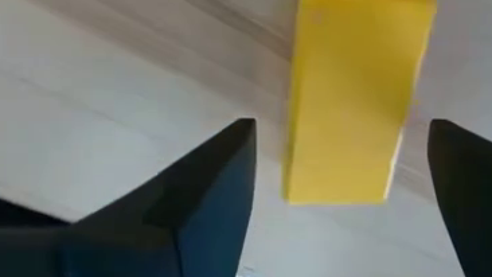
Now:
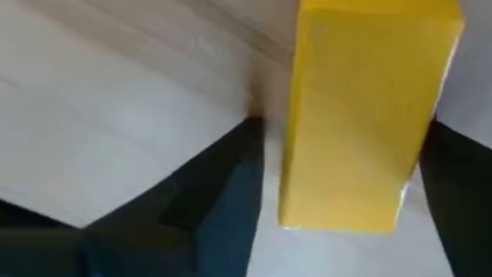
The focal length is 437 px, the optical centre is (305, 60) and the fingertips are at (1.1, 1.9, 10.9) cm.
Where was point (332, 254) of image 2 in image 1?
[324, 232]
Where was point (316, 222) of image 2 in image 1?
[316, 196]
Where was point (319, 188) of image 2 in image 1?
[319, 164]
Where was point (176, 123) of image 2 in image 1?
[182, 117]
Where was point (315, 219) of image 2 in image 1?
[315, 194]
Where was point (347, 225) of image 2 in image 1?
[343, 197]
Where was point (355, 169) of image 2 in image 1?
[351, 138]
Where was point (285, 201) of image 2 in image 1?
[290, 178]
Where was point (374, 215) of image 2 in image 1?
[367, 187]
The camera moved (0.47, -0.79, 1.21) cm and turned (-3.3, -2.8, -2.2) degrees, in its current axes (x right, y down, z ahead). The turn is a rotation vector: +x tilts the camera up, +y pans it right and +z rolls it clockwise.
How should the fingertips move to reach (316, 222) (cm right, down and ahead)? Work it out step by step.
Same point in image 1: (316, 196)
Lens distortion: small
With the camera's turn undone = (316, 196) rotated by (3.3, 2.8, 2.2) degrees = (332, 170)
Parallax in y = 170 - 222 = -52 px
Pixels from centre = 170 - 60 = 110 px
Depth = (focal length * move down - pixels from centre * move ahead) / parallax = (437 * (-0.79) - 110 * 1.21) / (-52) = (-345.23 - 133.1) / (-52) = -478.33 / (-52) = 9.2 cm
Right of the camera = (x - centre x) * depth / focal length = (316 - 305) * 9.2 / 437 = 0.2 cm
Down from the camera = (y - centre y) * depth / focal length = (222 - 60) * 9.2 / 437 = 3.4 cm
Offset = (right, down, depth) - fingertips = (0.2, 3.4, 9.2) - (1.1, 1.9, 10.9) = (-0.9, 1.5, -1.7) cm
Would the fingertips close on that exact spot? yes
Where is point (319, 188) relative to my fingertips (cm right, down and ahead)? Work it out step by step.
Same point in image 1: (319, 164)
Lens distortion: small
With the camera's turn undone = (319, 164) rotated by (3.3, 2.8, 2.2) degrees = (337, 139)
Parallax in y = 139 - 188 = -49 px
Pixels from centre = 139 - 60 = 79 px
Depth = (focal length * move down - pixels from centre * move ahead) / parallax = (437 * (-0.79) - 79 * 1.21) / (-49) = (-345.23 - 95.59) / (-49) = -440.82 / (-49) = 9.0 cm
Right of the camera = (x - centre x) * depth / focal length = (319 - 305) * 9.0 / 437 = 0.3 cm
Down from the camera = (y - centre y) * depth / focal length = (188 - 60) * 9.0 / 437 = 2.6 cm
Offset = (right, down, depth) - fingertips = (0.3, 2.6, 9.0) - (1.1, 1.9, 10.9) = (-0.8, 0.7, -1.9) cm
Would the fingertips close on that exact spot? yes
